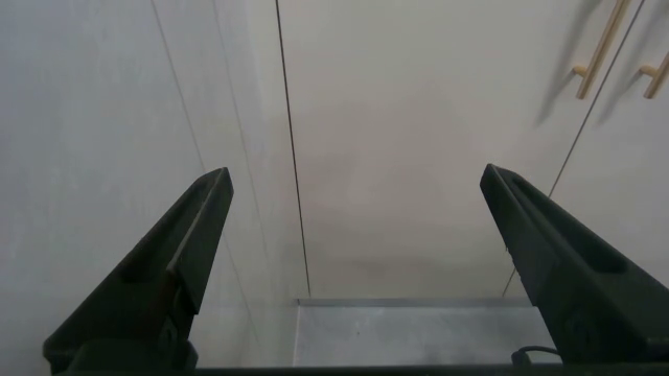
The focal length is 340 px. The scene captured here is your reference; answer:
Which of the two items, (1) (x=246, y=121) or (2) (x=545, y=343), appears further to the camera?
(2) (x=545, y=343)

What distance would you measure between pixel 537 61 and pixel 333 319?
24.73 inches

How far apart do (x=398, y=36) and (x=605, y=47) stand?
0.227 m

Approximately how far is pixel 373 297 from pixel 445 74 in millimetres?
451

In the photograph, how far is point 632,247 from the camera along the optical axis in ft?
1.962

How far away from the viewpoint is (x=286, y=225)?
0.541 m

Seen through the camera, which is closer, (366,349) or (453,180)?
(453,180)

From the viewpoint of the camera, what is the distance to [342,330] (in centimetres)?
75.2

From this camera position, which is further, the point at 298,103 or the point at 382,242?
the point at 382,242

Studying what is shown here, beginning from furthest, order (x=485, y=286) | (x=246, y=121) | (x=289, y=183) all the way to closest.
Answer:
(x=485, y=286), (x=289, y=183), (x=246, y=121)

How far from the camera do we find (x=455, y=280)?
65.9 cm

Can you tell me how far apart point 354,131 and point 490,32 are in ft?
0.614

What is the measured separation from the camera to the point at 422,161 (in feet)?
1.574

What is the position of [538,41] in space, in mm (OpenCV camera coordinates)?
(231, -169, 381)

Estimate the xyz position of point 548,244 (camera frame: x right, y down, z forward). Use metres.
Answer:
(0.056, 0.014, 0.088)

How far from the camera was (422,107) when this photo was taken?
426 millimetres

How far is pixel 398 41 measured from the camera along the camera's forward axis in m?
0.370

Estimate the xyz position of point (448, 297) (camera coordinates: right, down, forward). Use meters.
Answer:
(0.233, 0.216, 0.691)

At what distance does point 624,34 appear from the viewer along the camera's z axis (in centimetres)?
38.4

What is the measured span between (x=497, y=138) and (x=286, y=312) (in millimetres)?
463

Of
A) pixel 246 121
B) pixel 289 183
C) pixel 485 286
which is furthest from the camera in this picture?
pixel 485 286

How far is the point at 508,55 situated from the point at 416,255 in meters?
0.351

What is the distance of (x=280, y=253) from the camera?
540 mm
